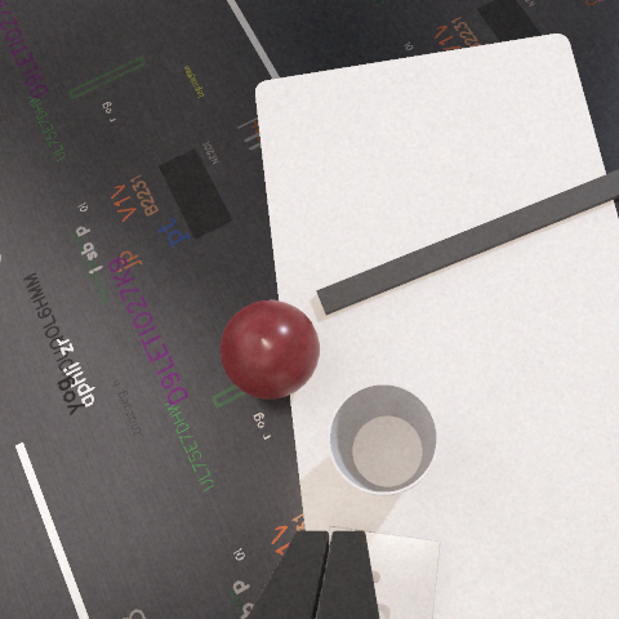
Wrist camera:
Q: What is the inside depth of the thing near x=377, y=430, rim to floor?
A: 6.5 centimeters
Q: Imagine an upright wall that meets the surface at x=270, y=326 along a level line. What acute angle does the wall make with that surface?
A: 74°
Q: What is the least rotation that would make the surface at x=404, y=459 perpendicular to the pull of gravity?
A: 0°
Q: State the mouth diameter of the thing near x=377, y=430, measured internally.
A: 5.2 centimeters
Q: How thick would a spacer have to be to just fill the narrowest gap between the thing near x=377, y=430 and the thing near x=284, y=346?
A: 3.3 centimeters
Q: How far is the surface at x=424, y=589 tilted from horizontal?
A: 0°
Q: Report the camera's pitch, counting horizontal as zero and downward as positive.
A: 71°
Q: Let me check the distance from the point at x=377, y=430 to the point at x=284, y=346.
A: 7.7 centimeters
